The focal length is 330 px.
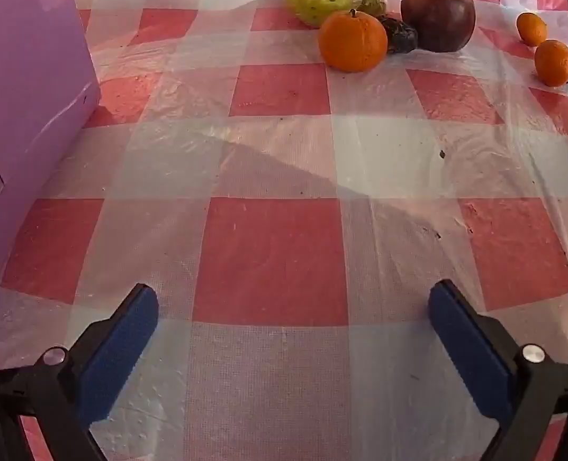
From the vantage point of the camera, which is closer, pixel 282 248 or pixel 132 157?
pixel 282 248

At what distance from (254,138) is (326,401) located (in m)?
0.125

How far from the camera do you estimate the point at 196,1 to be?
25.1 cm

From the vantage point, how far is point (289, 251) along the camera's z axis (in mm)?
128

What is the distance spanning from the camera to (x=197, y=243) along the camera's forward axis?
13.1 centimetres

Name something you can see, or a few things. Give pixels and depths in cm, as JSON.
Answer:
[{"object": "red-and-white checked tablecloth", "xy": [269, 256], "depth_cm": 12.8}, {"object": "dark red apple", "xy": [439, 12], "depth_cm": 17.8}, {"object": "dark date", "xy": [399, 35], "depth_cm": 18.4}, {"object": "orange mandarin", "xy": [352, 40], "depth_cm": 16.8}]

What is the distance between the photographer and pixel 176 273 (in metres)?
0.125

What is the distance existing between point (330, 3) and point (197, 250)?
0.642ft

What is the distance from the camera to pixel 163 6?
24.5 centimetres

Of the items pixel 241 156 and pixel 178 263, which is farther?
pixel 241 156

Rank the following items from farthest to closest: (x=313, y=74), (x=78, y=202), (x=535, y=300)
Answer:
1. (x=313, y=74)
2. (x=78, y=202)
3. (x=535, y=300)

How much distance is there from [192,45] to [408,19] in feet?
0.559

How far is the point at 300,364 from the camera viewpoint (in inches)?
4.18

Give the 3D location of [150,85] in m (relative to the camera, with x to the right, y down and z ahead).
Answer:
(-0.092, -0.096, 0.193)

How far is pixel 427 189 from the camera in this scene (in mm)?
141

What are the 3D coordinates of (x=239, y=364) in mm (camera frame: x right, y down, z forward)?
(-16, 47, 107)

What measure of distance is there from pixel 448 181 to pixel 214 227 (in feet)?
0.366

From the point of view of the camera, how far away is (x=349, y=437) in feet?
0.302
